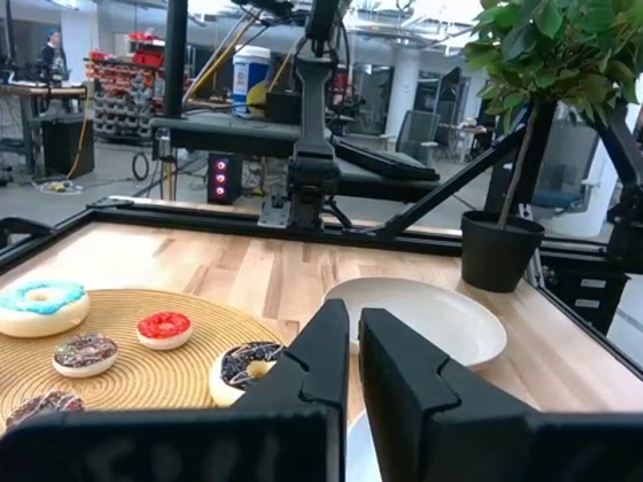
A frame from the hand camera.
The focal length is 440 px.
Prompt: Is there more horizontal room between the pale donut at (x=36, y=309) and the right edge of the photo than between it and the left edge?
Response: yes

Prompt: Is the pixel column number of the pale donut at (x=36, y=309) lower than that of the image's centre column?
Response: yes

Prompt: Would you need to add to the red donut at (x=164, y=330)'s x-coordinate to reach the centre's x?
Response: yes

